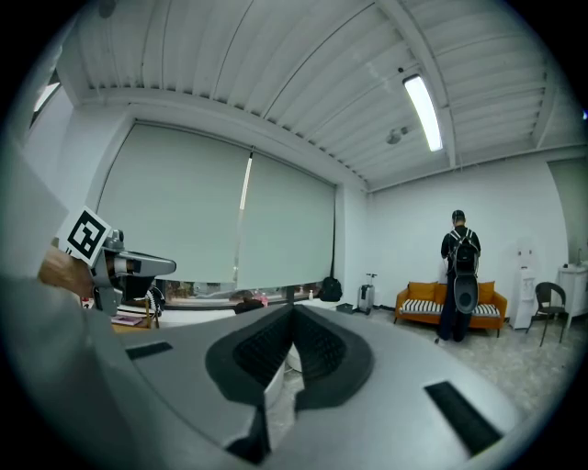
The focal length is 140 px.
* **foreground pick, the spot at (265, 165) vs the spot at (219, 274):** The spot at (219, 274)
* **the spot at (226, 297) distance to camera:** 1.6 metres
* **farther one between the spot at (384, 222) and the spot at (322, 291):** The spot at (384, 222)
